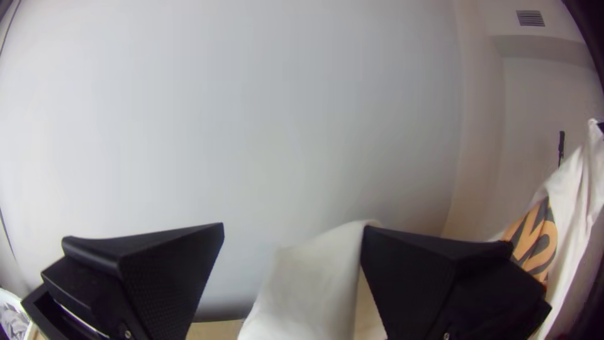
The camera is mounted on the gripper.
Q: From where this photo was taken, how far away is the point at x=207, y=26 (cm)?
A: 35.5 cm
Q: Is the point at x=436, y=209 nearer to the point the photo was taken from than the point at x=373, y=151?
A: no
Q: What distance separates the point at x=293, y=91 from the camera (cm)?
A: 44.6 cm
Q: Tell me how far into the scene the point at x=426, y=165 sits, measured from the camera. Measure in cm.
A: 66.0 cm
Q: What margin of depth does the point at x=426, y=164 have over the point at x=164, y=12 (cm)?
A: 34.4 cm
